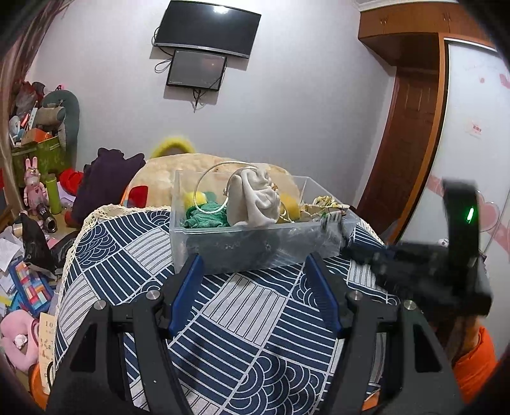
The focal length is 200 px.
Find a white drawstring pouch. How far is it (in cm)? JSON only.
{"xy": [254, 202], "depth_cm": 18.6}
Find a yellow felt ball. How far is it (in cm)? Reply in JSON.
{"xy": [188, 196], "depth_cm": 29.3}
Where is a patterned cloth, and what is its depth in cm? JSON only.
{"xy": [255, 348], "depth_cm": 15.4}
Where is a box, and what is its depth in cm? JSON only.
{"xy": [234, 248], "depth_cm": 20.7}
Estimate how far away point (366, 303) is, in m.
0.067
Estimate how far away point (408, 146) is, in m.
1.557
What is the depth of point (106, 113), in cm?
105.1
